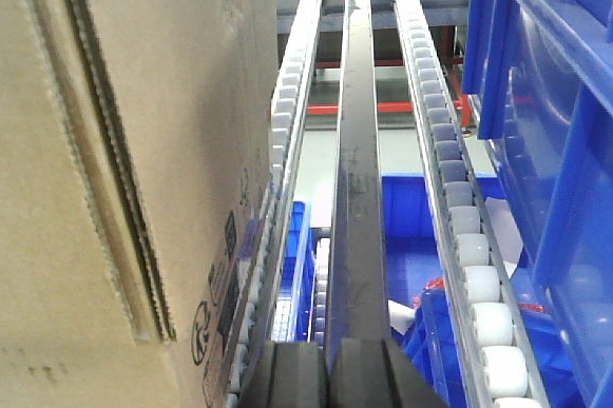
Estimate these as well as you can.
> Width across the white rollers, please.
0.9 inches
